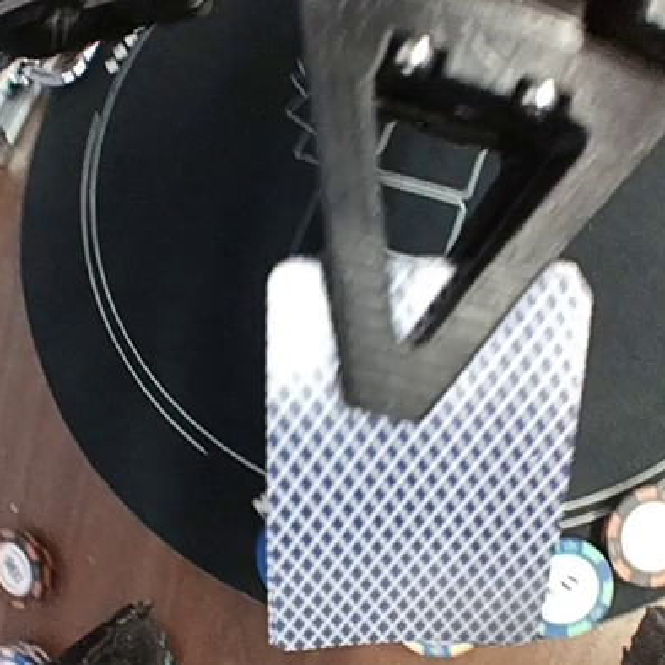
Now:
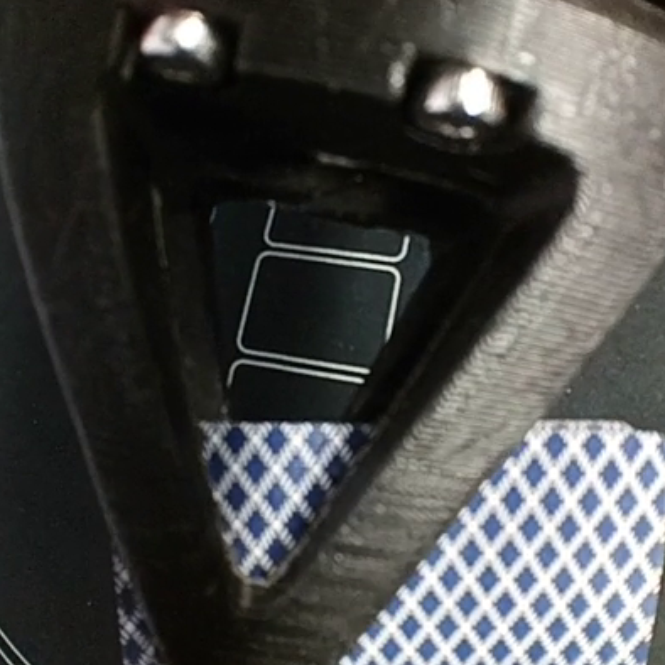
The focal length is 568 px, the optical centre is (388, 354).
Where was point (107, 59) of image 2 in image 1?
moved
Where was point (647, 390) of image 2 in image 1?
[646, 240]
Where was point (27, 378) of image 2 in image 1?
[210, 183]
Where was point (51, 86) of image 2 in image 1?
moved
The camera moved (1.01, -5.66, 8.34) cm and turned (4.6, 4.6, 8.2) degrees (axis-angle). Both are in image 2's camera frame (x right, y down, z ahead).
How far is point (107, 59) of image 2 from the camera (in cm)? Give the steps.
Match in image 1: it moved, so can't triangulate
Estimated depth: about 3.7 cm
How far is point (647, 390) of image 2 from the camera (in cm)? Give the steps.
Match in image 1: (646, 240)
Lens distortion: too large to triangulate
Estimated depth: about 15.9 cm
